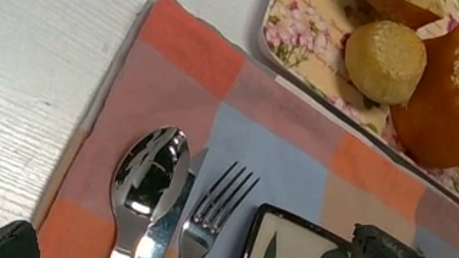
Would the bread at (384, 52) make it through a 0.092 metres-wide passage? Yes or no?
yes
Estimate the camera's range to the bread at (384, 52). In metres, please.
0.421
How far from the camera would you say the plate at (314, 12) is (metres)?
0.440
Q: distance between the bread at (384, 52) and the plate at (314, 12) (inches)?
2.5
